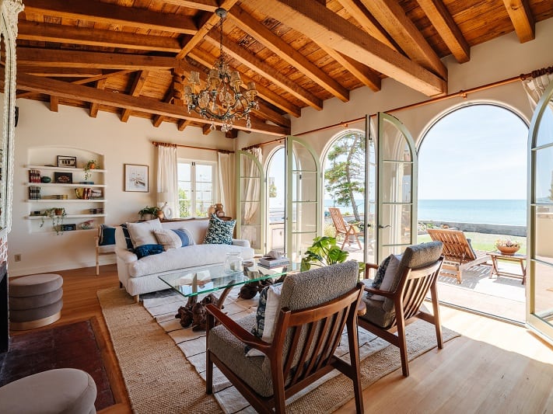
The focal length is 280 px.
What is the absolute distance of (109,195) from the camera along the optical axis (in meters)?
5.28

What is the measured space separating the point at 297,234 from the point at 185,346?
2942 mm

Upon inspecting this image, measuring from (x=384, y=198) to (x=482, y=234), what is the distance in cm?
1051

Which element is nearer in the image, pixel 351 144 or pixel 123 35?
pixel 123 35

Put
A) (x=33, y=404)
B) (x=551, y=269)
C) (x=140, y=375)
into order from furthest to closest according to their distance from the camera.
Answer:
(x=551, y=269) > (x=140, y=375) > (x=33, y=404)

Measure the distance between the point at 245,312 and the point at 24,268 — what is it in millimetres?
4037

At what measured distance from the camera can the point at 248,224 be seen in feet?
18.4

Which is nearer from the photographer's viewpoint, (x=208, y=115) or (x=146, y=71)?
(x=208, y=115)

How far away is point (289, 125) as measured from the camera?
18.2 feet

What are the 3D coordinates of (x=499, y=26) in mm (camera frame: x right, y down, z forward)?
(2193, -1779, 2748)

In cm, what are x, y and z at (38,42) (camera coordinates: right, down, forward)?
(-275, -191, 333)

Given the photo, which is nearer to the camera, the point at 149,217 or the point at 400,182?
the point at 400,182

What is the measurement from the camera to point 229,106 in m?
3.09

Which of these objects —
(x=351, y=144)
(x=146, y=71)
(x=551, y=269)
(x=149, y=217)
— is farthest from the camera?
(x=351, y=144)

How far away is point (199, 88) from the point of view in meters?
4.45

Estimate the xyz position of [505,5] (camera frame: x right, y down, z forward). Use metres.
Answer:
(1.98, -1.75, 2.42)

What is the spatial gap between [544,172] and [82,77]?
18.5 ft

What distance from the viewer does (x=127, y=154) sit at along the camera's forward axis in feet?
18.0

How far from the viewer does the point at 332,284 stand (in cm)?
135

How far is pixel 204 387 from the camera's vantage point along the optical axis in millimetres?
1835

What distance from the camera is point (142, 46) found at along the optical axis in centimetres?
346

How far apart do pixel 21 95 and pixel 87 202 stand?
6.15 feet

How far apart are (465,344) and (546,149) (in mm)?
1822
